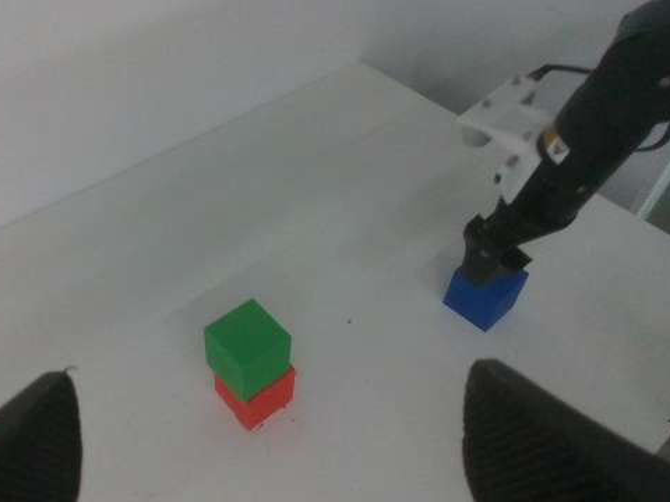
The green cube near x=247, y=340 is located 37.3 centimetres from the end effector's fingertips.
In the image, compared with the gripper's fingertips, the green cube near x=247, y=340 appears higher.
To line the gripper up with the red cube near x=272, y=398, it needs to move 1.6 centimetres right.
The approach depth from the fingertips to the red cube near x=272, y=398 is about 35.9 centimetres.
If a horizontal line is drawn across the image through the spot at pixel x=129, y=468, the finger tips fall above it.
